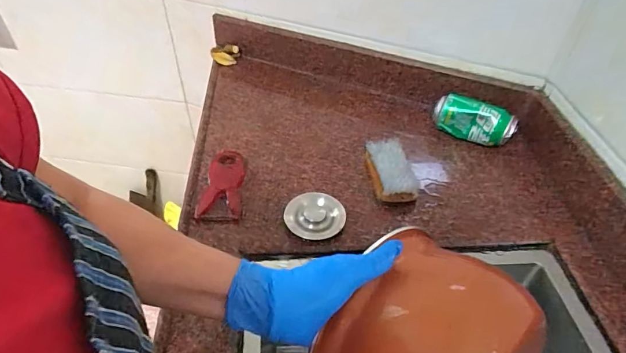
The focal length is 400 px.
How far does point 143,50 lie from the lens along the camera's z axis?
107.3 cm

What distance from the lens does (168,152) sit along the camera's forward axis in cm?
124.7

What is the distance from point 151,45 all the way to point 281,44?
0.410 meters

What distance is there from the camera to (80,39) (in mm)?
1076

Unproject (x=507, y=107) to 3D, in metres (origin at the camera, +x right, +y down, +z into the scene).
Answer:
(0.336, -0.119, 0.710)

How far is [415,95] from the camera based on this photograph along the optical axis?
789 millimetres

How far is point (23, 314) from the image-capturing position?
15.2cm

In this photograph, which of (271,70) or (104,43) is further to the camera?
(104,43)

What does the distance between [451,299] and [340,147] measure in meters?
0.377

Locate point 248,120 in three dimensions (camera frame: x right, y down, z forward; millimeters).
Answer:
(-122, -106, 752)

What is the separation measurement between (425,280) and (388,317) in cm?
5.0

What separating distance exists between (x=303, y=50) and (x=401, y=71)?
213 mm

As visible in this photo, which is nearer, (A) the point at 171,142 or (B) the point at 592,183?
(B) the point at 592,183

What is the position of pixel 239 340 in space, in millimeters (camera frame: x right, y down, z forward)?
(-84, 186, 454)

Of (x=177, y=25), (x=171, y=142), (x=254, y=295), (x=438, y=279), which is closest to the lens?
(x=254, y=295)

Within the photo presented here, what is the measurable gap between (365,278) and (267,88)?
0.585 metres

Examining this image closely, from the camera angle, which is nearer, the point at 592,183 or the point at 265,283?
the point at 265,283

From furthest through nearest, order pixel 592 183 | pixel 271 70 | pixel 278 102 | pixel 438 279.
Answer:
pixel 271 70 → pixel 278 102 → pixel 592 183 → pixel 438 279

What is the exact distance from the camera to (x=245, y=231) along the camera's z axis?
56.9 cm

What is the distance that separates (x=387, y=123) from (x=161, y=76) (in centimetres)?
69.1

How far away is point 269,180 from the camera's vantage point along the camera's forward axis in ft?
2.094

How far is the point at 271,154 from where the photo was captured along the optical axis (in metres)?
0.683

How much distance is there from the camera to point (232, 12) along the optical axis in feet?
2.898
